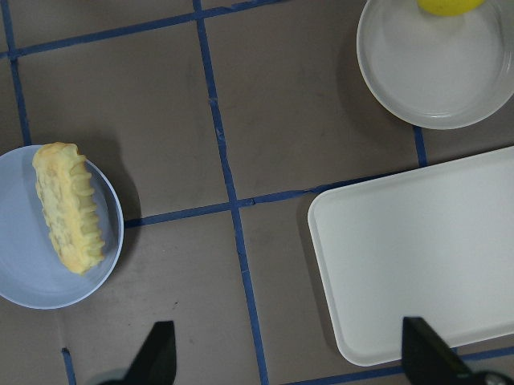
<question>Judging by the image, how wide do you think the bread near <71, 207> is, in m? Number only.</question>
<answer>0.06</answer>
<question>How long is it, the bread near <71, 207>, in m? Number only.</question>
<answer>0.15</answer>
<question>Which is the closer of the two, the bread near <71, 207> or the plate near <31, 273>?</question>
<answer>bread</answer>
